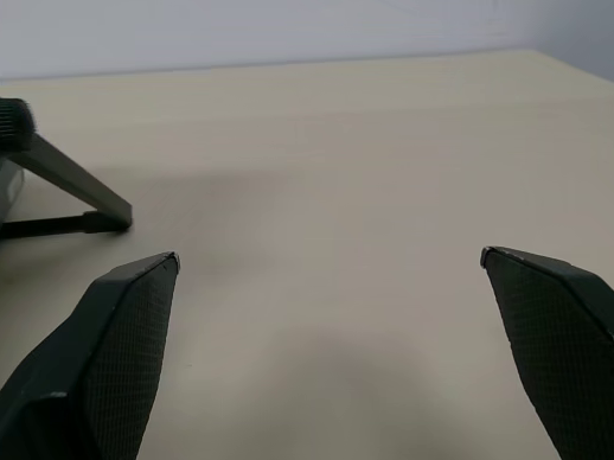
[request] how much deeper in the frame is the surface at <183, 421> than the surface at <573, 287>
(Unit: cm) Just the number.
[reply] 5.7
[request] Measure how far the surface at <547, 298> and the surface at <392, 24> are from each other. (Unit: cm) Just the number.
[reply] 46.9
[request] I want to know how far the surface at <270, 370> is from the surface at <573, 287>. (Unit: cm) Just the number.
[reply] 10.2
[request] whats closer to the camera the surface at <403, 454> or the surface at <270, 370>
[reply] surface at <403, 454>
